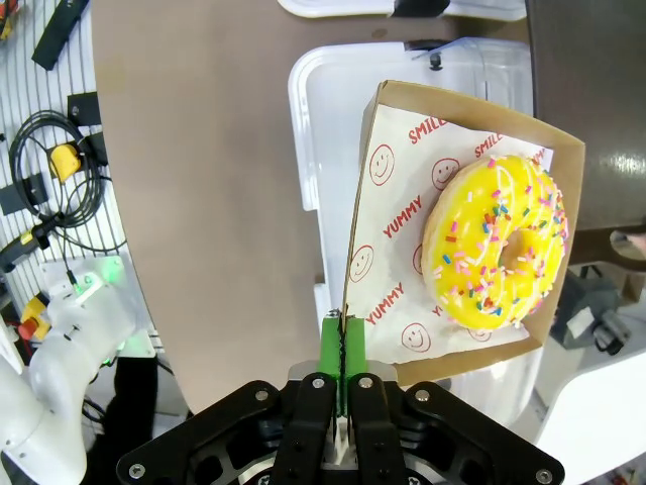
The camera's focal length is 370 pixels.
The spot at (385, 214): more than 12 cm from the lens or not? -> Yes
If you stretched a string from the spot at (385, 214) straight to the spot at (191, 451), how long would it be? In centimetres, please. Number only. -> 12.5
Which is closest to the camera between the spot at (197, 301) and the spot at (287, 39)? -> spot at (287, 39)
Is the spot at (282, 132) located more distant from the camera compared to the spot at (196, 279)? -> No
